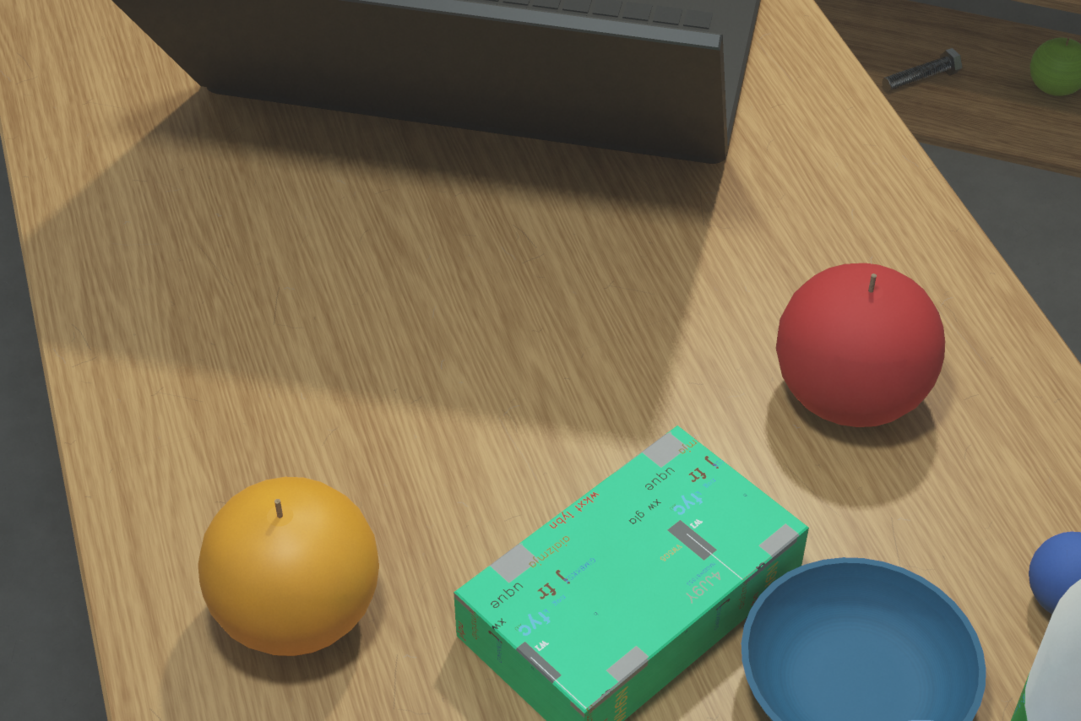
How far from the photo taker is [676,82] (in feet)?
2.795

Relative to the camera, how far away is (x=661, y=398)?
0.869 m

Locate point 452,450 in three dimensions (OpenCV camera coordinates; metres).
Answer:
(-0.043, 0.044, 0.846)

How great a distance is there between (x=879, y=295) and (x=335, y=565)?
0.287m

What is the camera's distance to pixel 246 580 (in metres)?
0.719

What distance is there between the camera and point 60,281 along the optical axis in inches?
36.43

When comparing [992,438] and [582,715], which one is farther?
[992,438]

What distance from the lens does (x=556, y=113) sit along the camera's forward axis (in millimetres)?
948

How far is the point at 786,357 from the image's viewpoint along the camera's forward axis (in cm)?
83.0

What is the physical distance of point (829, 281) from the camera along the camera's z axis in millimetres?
826

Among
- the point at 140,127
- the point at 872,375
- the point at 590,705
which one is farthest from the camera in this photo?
the point at 140,127

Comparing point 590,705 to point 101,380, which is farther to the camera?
point 101,380

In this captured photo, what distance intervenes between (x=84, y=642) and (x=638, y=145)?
101.8cm

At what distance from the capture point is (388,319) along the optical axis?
906 mm

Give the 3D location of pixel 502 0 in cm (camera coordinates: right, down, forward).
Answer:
(-2.4, -22.6, 107.7)

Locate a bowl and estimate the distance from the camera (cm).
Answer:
(861, 647), 76.5 cm

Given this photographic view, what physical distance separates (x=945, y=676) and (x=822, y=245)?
0.925ft

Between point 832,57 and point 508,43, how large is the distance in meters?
0.295
